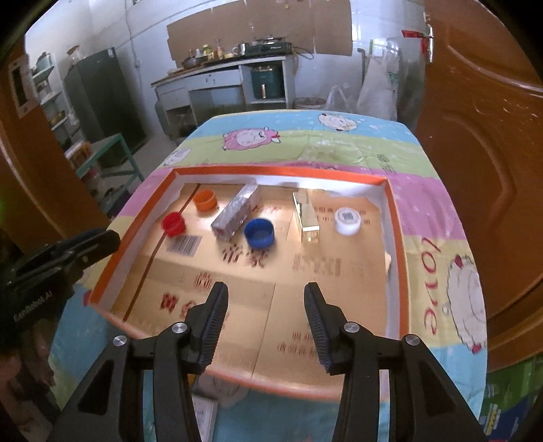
Prompt: Give the depth of the spot at column 278, row 132 relative to the camera. Give it in millimeters.
Response: 392 mm

Prompt: How far away does the silver box at pixel column 237, row 214 sit from the point where this was shot, in millimeters?
Response: 223 mm

Prompt: Is the blue cap at pixel column 259, row 233 at less than 400 mm from the camera?
Response: yep

Prompt: Roughly how far is the red cap at pixel column 173, row 223 from the table at pixel column 305, row 136 in the actual scene, in millimeters?
Response: 282 mm

Prompt: Tell me how far into the scene the white round container at pixel column 347, row 220 sits, measured from the camera. Give it in millimeters.
Response: 205 mm

Prompt: quick q: the spot at column 177, row 134 under 800 mm from the cam?
Response: nope

Prompt: Is it the case that the red cap at pixel column 173, row 223 lies farther from the camera than the gold box at pixel column 307, row 218?
Response: yep

